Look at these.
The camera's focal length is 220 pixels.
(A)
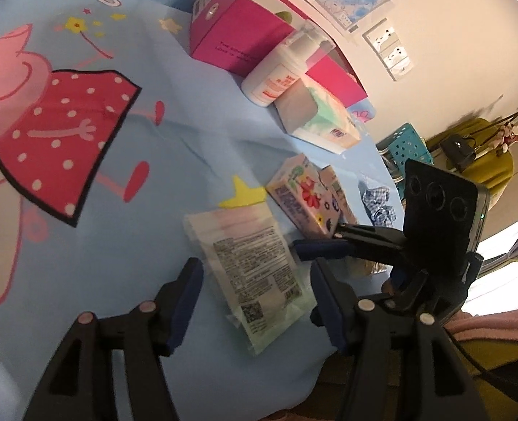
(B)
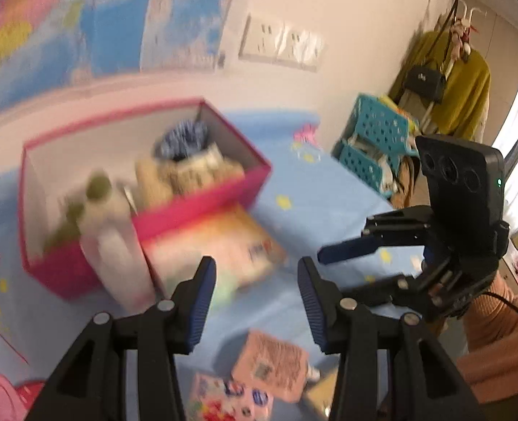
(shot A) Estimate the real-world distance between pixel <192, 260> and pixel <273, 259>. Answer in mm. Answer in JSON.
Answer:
{"answer_mm": 68}
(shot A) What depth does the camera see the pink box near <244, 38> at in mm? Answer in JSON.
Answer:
{"answer_mm": 187}
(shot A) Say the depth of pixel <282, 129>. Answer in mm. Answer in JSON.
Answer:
{"answer_mm": 249}
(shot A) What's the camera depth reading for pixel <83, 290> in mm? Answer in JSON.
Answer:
{"answer_mm": 75}
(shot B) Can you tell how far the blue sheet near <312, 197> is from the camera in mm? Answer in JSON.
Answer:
{"answer_mm": 393}
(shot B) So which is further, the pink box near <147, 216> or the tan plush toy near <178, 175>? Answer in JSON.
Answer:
{"answer": "tan plush toy"}
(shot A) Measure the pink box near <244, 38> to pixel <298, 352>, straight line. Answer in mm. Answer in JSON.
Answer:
{"answer_mm": 300}
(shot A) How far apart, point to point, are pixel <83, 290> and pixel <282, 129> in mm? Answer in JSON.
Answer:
{"answer_mm": 244}
